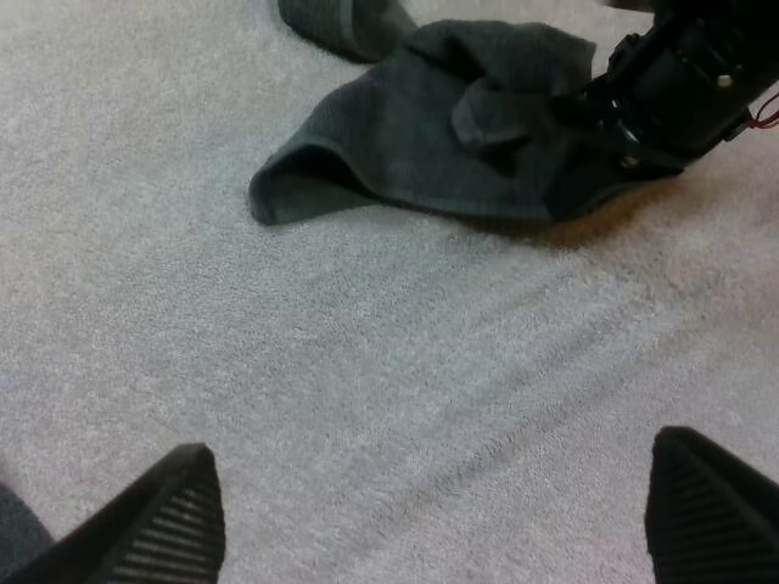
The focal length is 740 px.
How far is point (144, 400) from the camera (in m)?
0.380
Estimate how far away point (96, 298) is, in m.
0.408
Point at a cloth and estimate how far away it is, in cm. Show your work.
Pixel: (440, 130)
Edge pixels: (420, 30), (423, 210)
Apparent size = √((423 - 420)² + (210 - 30)²) = 180 px
True size ≈ 11.1 cm
Distance from the camera = focal length × true size / apparent size = 740 × 11.1 / 180 = 45.6 cm
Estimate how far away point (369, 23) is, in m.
0.544
